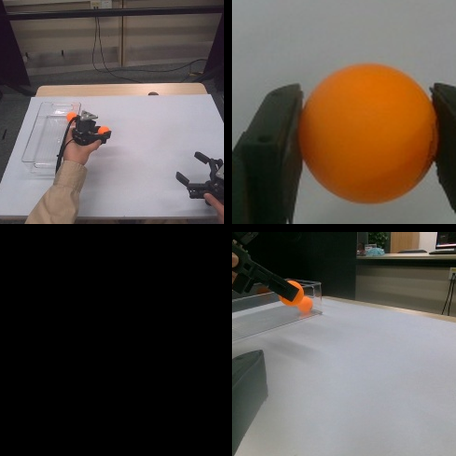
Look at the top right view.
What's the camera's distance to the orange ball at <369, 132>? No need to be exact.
It's roughly 0.08 m from the lens.

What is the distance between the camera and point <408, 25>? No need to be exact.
That's 0.25 m.

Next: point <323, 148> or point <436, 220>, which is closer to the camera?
Point <323, 148> is the nearer one.

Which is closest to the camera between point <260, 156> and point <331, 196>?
Point <260, 156> is in front.

